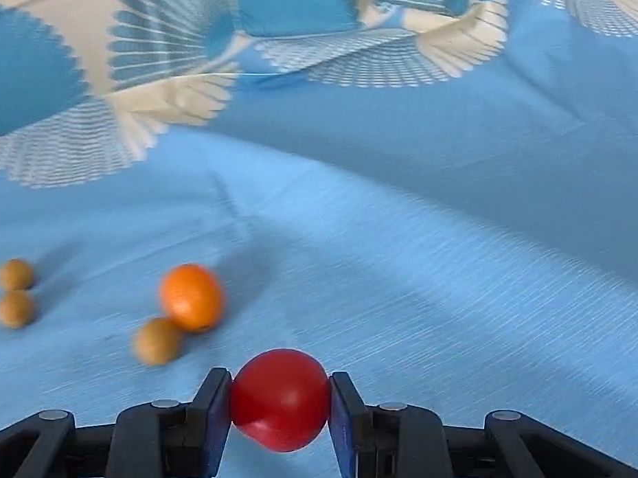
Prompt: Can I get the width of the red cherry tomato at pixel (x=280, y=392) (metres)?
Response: 0.026 m.

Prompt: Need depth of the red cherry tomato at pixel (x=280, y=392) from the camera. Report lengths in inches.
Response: 4.9 in.

